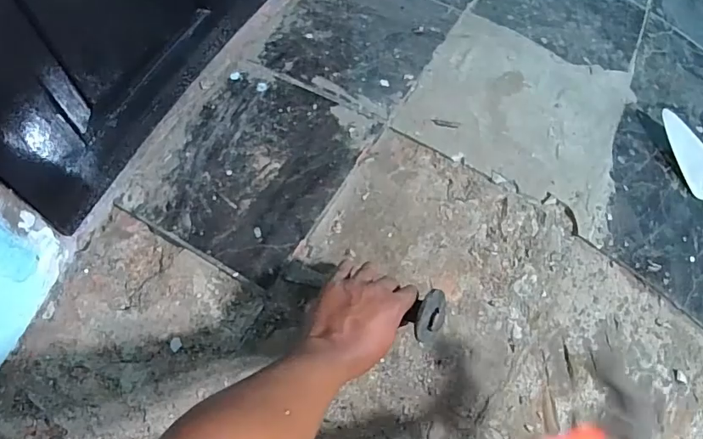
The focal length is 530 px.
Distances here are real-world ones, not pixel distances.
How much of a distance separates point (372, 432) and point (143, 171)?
19.24 inches

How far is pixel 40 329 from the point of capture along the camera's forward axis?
2.082ft

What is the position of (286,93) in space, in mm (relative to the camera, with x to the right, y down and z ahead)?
(-93, -194, 784)

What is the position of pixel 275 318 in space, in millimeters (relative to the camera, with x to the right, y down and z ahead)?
(-95, 124, 650)

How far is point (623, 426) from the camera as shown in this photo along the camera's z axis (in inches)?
16.34

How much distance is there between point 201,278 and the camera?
0.67 meters

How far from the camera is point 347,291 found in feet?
1.69

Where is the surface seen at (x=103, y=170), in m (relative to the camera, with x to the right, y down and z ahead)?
(-0.342, -0.080, 0.680)

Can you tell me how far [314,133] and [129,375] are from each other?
1.381 feet

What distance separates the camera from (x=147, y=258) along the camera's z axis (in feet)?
2.32

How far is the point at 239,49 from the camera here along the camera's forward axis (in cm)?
82.7

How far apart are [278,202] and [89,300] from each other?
29.8 cm

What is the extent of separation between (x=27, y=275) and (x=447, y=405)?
22.52 inches

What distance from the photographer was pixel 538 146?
757mm

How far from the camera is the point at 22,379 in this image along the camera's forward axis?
60.8cm

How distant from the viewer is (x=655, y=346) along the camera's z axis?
633 mm
